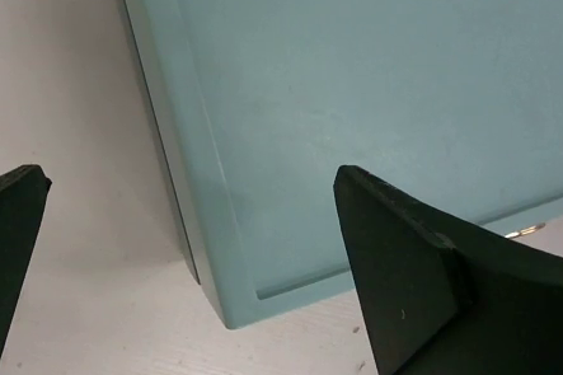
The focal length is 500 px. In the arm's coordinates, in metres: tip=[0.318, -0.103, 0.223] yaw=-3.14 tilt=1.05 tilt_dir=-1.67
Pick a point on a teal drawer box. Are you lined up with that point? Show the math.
Teal drawer box: pixel (366, 27)
Going straight down, the gripper lands at: (180, 182)
Gap right in the picture: about 0.084 m
Gap up in the picture: about 0.070 m
Picture right, in the arm's axes = (cos(yaw), sin(yaw)) = (cos(-3.14), sin(-3.14)) = (-1.000, -0.002)
Picture up, in the arm's axes = (-sin(yaw), cos(yaw)) = (0.002, -1.000)
Move = gap right * picture right + gap up * picture up = 0.084 * (-1.000, -0.002) + 0.070 * (0.002, -1.000) = (-0.084, -0.070) m
Goal = tip + move = (0.318, -0.103) + (-0.084, -0.070) = (0.234, -0.173) m
Length of the move = sqrt((-0.084)^2 + (-0.070)^2) = 0.109 m
Lined up (within 0.02 m)? 0.109 >= 0.02, so no
